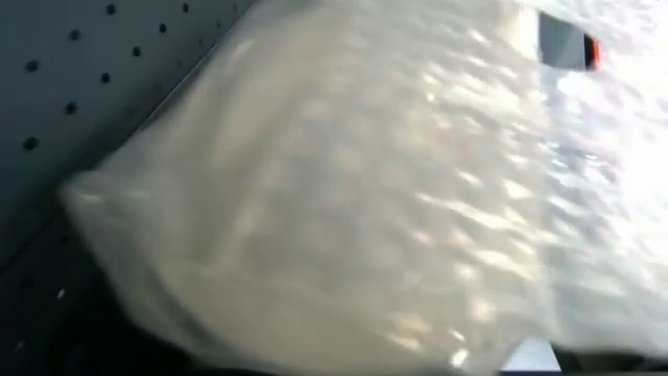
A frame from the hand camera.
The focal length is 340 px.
The depth at point (19, 236) is 175 mm.
Of the two, point (125, 50) and point (30, 157), the farther is point (125, 50).
The 3D distance between point (30, 157) and point (102, 28) comes to 79 mm.
The depth at point (61, 220) is 191 mm.
The camera sees point (74, 156) at a depth of 190 mm.
The segment joining point (90, 45) and point (125, 50) has a length of 22 mm.
Point (61, 220) lies at a distance from point (74, 156) of about 37 mm.
